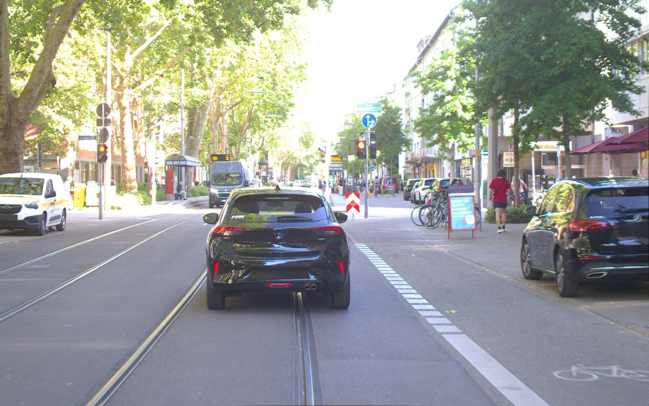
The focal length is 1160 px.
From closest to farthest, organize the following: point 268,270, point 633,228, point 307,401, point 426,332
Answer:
point 307,401, point 426,332, point 268,270, point 633,228

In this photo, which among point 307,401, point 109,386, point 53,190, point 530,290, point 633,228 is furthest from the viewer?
point 53,190

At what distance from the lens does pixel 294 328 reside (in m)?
12.1

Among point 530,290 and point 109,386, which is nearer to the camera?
point 109,386

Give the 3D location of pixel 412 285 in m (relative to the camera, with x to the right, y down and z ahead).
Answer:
(1.34, 1.28, 17.19)

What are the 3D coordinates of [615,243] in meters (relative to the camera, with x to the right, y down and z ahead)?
(3.71, 0.56, 14.66)

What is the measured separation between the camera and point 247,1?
43826 millimetres

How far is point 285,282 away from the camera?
12.7 m

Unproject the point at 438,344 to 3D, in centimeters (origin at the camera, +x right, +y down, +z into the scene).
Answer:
(111, 138, 1102)

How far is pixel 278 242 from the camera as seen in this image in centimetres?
1292

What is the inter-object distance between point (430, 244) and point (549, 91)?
7.08 meters

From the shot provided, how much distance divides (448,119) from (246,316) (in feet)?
160

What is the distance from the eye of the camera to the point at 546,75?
29872 mm

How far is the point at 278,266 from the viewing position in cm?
1281

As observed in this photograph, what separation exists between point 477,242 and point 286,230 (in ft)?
52.6

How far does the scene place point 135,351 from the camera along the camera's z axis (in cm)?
1043

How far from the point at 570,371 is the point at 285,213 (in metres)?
4.52

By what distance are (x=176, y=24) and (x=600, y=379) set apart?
50.4m

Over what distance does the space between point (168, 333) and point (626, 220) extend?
616cm

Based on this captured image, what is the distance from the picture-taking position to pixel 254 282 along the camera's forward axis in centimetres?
1276

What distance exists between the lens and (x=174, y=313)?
13.4m

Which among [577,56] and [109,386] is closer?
[109,386]

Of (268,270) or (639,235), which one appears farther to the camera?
(639,235)
